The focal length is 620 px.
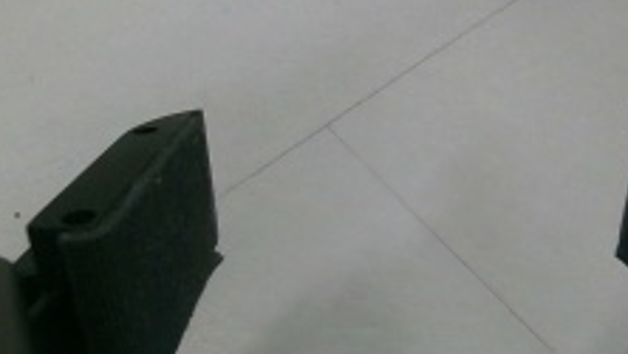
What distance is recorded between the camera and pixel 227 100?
0.17 m

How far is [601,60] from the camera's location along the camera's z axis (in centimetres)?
17.4

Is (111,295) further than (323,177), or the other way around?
(323,177)

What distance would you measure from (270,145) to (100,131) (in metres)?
0.04

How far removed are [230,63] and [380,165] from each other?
0.05 metres

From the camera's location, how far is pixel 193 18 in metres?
0.19

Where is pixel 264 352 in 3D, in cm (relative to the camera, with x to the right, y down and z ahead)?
(-1.1, 3.9, 13.6)

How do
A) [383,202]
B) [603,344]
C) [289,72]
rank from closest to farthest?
[603,344]
[383,202]
[289,72]

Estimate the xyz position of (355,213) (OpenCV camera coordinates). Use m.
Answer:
(0.011, 0.009, 0.153)

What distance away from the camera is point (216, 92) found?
17.5 cm

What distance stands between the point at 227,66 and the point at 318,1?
0.118 feet

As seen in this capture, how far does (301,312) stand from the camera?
0.461ft

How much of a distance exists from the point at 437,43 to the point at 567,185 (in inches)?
2.25

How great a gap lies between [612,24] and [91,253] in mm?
167

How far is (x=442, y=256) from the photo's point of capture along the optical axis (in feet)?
0.48

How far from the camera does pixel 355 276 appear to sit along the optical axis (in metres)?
0.14

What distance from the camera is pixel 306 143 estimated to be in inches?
6.48

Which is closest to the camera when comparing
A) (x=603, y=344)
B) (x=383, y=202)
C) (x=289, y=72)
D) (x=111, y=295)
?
(x=111, y=295)

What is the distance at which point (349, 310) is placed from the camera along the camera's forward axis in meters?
0.14

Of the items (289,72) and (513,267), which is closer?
(513,267)

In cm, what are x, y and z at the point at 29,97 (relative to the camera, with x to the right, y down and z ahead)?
(-7.6, -2.1, 17.6)

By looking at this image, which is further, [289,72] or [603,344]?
[289,72]

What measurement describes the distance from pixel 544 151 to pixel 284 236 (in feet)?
0.24
